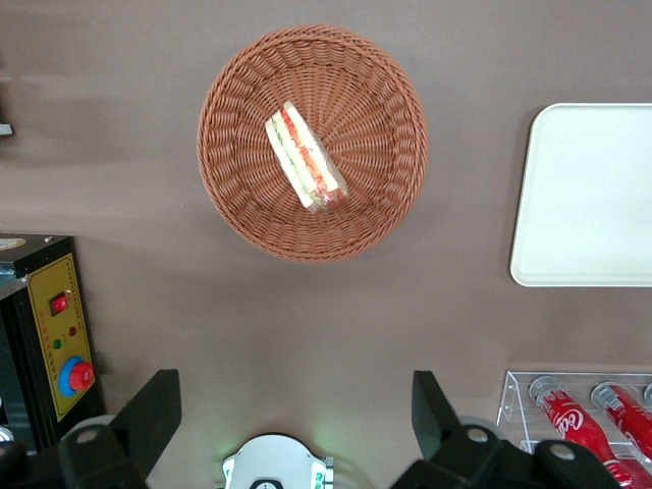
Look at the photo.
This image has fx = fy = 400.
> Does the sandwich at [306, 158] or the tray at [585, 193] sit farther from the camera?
The tray
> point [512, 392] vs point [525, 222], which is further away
Point [512, 392]
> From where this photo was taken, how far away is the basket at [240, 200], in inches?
About 21.6 inches
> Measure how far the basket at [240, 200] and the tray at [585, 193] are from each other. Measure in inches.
About 19.4 inches
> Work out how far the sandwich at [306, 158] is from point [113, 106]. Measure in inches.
About 11.5 inches
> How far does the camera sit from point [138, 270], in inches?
About 24.1 inches
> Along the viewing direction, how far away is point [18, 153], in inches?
About 21.9 inches
